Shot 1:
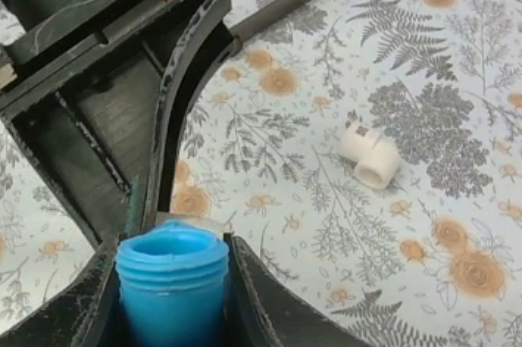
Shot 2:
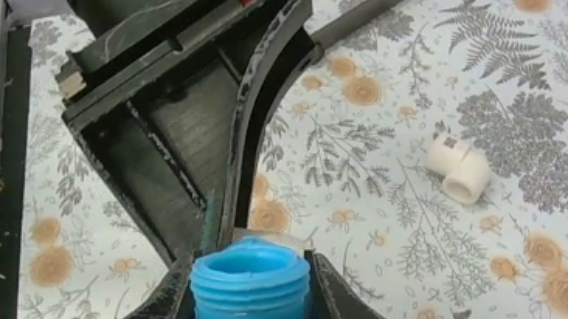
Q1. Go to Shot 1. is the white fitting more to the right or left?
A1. right

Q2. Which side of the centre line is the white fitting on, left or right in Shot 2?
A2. right

